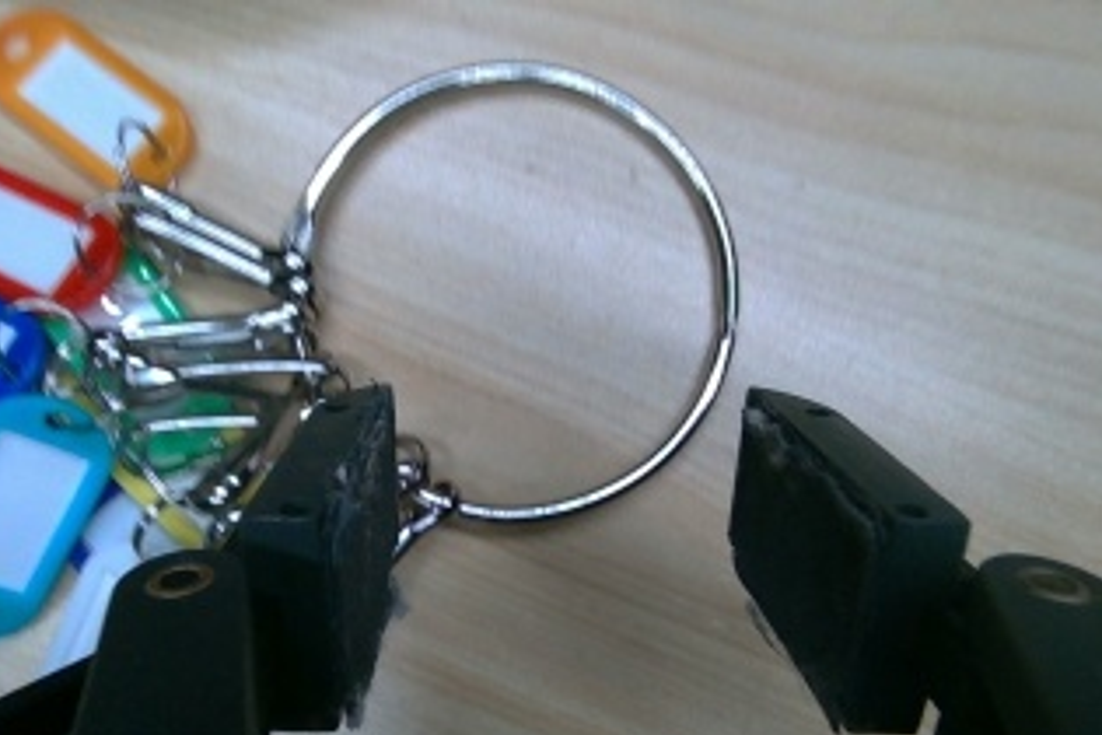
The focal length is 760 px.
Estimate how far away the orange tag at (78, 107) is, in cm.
15.1
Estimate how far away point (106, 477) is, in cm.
13.0
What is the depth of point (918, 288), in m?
0.149
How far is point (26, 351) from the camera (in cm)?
13.1
